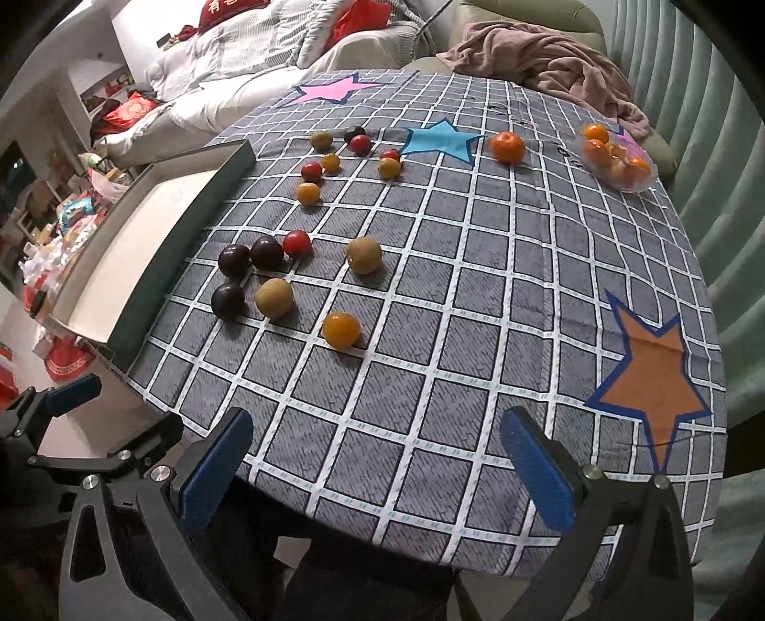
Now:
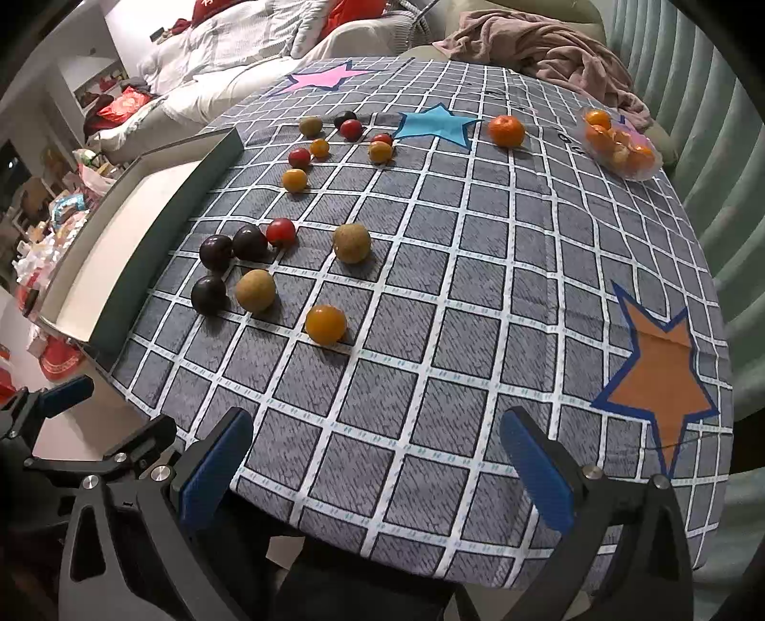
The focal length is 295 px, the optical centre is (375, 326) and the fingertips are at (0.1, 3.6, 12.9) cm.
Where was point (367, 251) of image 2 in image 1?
[378, 263]
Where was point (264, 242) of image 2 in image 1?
[281, 252]
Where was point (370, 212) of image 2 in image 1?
[380, 226]
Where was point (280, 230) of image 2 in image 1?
[296, 241]
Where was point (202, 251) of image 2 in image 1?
[220, 259]
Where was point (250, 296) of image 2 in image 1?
[270, 304]
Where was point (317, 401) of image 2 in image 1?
[332, 400]
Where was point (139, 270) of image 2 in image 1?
[157, 276]
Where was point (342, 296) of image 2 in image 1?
[355, 304]
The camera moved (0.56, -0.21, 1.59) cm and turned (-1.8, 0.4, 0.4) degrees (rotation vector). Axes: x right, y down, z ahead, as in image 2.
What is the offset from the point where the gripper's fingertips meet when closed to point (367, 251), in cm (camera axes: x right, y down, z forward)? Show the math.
In image 1: (378, 263)
Lens distortion: small
Without the rotation = (378, 263) rotated by (1.8, -0.4, -0.4) degrees = (375, 253)
Shift in x = 375 - 367 = 8 px, too small to triangulate
Depth ≈ 18.4 cm
Right of the camera = (x - centre x) * depth / focal length = (367 - 375) * 18.4 / 295 = -0.5 cm
Down from the camera = (y - centre y) * depth / focal length = (251 - 326) * 18.4 / 295 = -4.7 cm
From the fingertips = (right, down, depth) - fingertips = (-0.5, -4.7, 18.4) - (0.1, 3.6, 12.9) = (-0.6, -8.3, 5.5) cm
Between the fingers? no
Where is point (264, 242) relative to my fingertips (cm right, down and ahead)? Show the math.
In image 1: (281, 252)
Lens distortion: too large to triangulate
Depth ≈ 19.6 cm
Right of the camera ≈ -8.0 cm
Down from the camera ≈ -6.1 cm
From the fingertips = (right, down, depth) - fingertips = (-8.0, -6.1, 19.6) - (0.1, 3.6, 12.9) = (-8.1, -9.7, 6.7) cm
Between the fingers? no
